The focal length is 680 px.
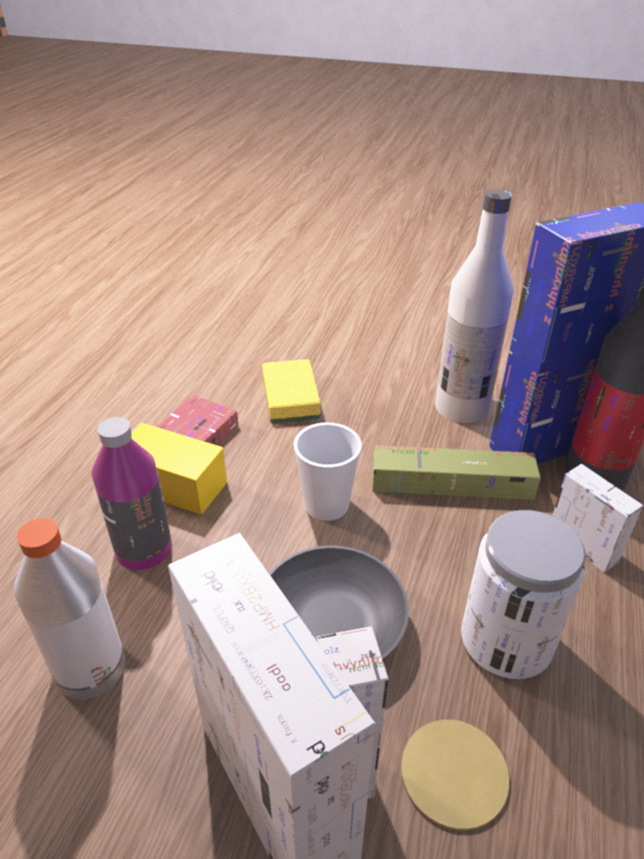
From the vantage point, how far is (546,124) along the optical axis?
6.591ft

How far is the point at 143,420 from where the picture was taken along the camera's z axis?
930mm

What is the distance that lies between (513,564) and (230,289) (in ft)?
2.685

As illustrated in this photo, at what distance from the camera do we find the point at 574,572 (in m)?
0.553

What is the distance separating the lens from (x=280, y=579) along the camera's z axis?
69.7cm

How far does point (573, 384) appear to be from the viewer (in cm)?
79.5

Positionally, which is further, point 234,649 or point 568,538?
point 568,538

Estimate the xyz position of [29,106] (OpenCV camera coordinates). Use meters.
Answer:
(-0.918, -1.013, 2.138)

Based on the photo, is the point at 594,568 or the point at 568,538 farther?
the point at 594,568

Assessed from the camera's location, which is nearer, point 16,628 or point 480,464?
point 16,628

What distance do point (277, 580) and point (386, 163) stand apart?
135.0cm

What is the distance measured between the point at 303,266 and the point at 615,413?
0.710m

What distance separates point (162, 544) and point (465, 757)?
0.365 meters

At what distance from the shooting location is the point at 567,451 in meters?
0.874

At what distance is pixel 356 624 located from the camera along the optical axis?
67.6cm

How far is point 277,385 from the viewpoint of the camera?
3.102 ft

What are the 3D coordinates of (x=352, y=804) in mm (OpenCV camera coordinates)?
(19, 233, 424)

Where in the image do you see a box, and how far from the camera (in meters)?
[274,706], 0.379 meters
